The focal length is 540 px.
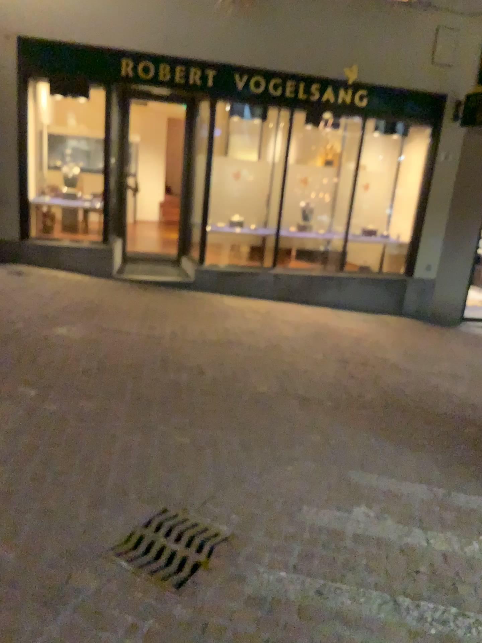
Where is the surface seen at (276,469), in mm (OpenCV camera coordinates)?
(216, 930, 3236)

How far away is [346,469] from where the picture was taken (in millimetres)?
3410

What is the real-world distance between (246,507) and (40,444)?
3.91 ft

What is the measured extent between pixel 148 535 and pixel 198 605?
1.59 feet

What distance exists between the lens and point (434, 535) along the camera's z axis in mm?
2756

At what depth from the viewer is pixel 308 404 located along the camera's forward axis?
4.50 meters

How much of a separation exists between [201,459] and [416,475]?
145 cm

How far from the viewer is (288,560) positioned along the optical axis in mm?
2350

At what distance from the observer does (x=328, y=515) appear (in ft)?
9.19

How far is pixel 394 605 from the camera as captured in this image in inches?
84.0

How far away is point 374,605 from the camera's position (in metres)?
2.12

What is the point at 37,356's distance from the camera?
4391 millimetres

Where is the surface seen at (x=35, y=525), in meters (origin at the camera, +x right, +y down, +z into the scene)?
(-0.87, 0.90, 2.30)

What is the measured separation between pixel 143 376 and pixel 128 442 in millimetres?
1231

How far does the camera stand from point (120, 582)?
206 centimetres

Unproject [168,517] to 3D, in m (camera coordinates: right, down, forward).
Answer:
(-0.34, 0.96, 2.56)
